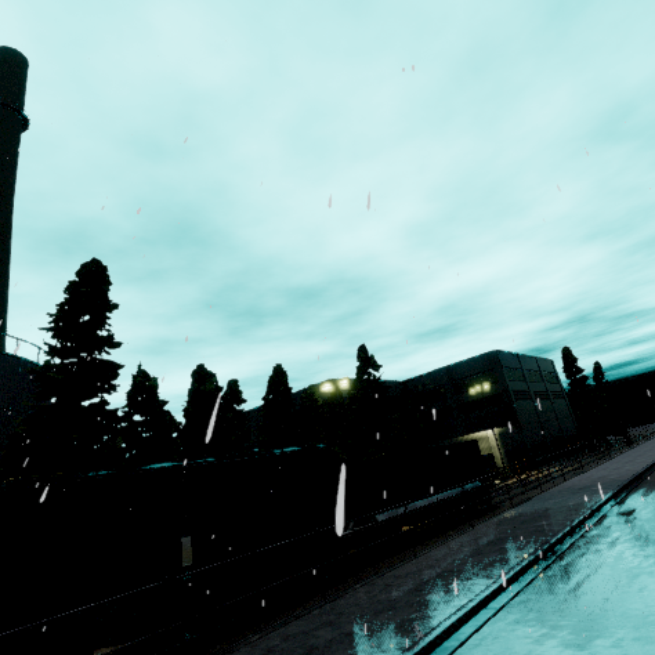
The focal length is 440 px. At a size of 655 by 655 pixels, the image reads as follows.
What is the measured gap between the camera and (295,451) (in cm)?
1819

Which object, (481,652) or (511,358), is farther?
(511,358)

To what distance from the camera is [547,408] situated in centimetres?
6626

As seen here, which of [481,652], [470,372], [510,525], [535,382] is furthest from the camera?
[535,382]

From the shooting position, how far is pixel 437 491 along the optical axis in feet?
80.6

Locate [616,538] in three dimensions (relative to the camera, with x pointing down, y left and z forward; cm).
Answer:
(750, -1040, 1581)

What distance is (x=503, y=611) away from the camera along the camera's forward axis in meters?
11.6

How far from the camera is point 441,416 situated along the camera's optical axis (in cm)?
6392

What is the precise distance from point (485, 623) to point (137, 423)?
45410mm

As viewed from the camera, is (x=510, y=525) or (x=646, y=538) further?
(x=510, y=525)

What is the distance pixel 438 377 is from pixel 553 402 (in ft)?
65.9

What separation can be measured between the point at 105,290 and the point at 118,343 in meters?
3.07

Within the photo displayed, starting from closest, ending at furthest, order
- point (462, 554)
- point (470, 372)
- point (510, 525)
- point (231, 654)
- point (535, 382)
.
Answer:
point (231, 654)
point (462, 554)
point (510, 525)
point (470, 372)
point (535, 382)

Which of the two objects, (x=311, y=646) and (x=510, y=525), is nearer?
(x=311, y=646)

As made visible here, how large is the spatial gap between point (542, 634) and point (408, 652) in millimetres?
2887

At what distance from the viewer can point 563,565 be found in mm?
14137

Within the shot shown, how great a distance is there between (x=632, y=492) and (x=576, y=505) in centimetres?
439

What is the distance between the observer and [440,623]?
10940 mm

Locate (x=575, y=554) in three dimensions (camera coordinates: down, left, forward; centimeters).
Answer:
(758, -838, 1500)

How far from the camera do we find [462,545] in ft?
63.5

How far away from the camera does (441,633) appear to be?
412 inches

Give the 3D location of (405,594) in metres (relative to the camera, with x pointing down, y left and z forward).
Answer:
(8.02, -2.45, 14.08)

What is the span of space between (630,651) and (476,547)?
10439mm
